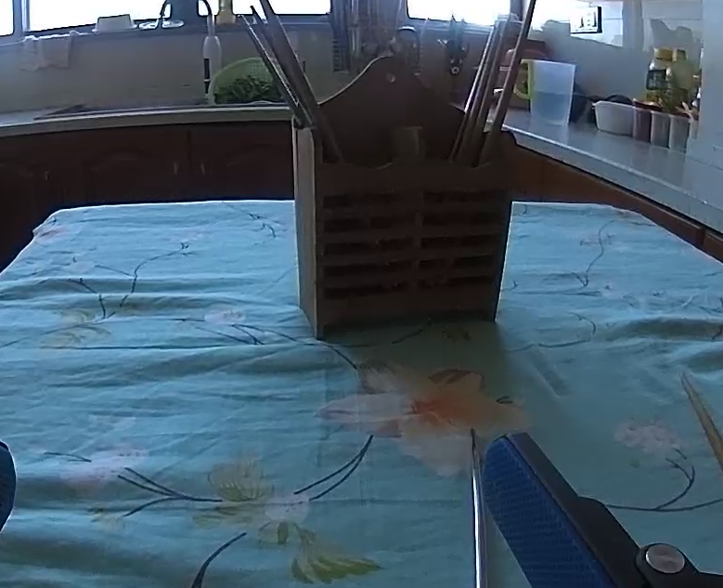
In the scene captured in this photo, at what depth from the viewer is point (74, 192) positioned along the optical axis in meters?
1.32

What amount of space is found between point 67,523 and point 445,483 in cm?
17.1

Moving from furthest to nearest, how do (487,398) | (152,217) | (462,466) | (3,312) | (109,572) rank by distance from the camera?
1. (152,217)
2. (3,312)
3. (487,398)
4. (462,466)
5. (109,572)

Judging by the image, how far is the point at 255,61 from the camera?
168.3 cm

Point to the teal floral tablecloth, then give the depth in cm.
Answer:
[148, 383], 32.0 cm

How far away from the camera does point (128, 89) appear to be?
173.0 cm

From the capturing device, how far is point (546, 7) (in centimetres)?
198.9

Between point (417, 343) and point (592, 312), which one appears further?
point (592, 312)

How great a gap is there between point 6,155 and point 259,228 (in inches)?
41.42

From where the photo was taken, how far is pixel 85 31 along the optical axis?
67.97 inches

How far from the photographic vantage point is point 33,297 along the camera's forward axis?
1.362ft

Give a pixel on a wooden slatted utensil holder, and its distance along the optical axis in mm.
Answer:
(404, 243), 385 mm

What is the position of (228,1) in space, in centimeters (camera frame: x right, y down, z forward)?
(-41.1, -98.3, 172.5)

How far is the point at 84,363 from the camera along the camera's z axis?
0.33 meters

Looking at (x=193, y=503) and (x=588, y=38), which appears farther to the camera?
(x=588, y=38)

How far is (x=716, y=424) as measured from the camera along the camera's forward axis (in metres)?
0.30

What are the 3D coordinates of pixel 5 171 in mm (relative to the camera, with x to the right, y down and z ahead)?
(-898, -315, 1247)

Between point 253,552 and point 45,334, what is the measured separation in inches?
9.57

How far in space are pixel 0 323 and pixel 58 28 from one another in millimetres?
1871
